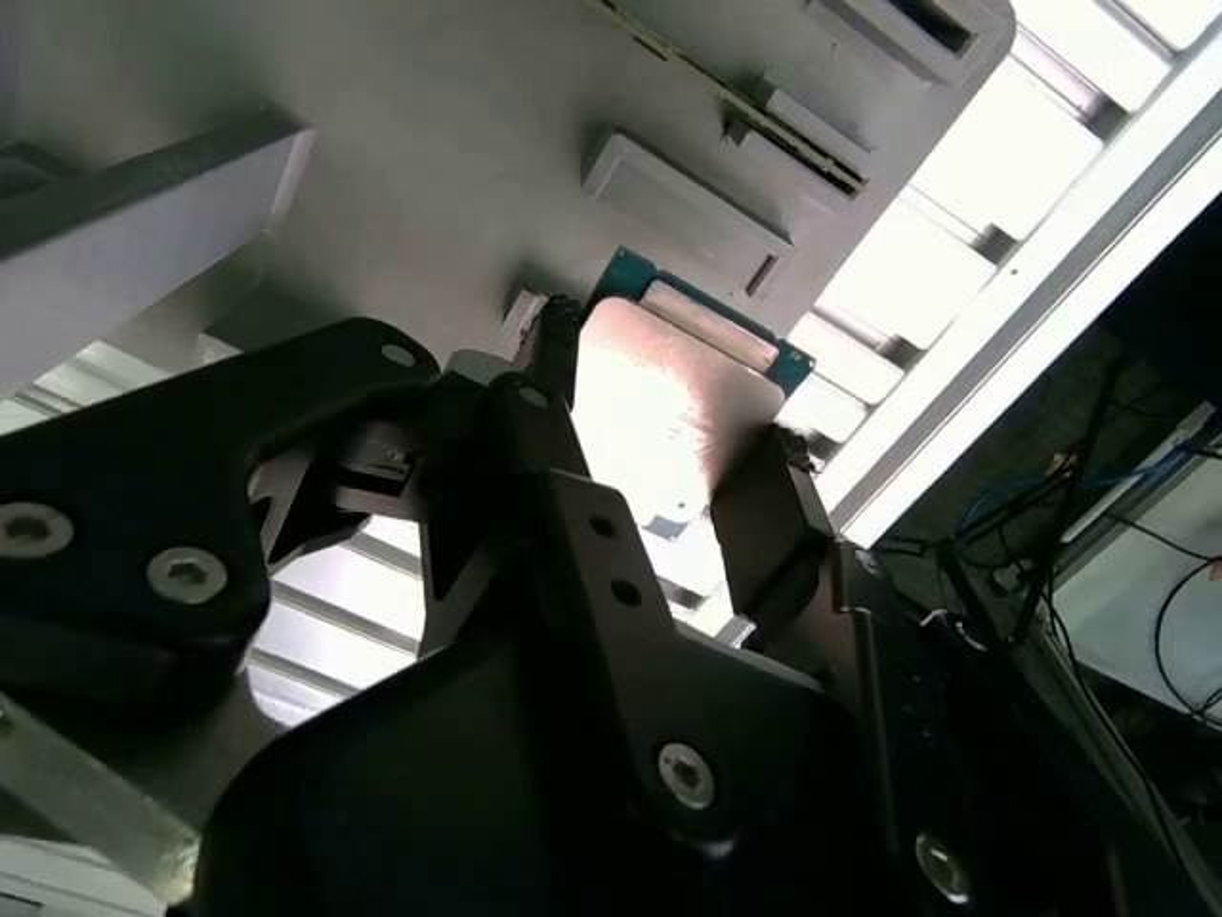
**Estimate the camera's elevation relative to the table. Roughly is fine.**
21 centimeters

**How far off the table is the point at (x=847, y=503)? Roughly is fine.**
0 centimeters

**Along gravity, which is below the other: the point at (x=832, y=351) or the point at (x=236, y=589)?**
the point at (x=832, y=351)

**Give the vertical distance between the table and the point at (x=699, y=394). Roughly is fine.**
8 centimeters

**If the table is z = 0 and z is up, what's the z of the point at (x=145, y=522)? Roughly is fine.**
16 centimeters

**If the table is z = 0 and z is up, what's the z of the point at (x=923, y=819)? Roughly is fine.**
17 centimeters

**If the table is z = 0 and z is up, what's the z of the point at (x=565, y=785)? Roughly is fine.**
17 centimeters

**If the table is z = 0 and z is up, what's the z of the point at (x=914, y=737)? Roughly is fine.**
16 centimeters

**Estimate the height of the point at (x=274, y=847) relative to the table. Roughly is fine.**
18 centimeters

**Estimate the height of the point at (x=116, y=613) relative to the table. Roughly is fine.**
17 centimeters

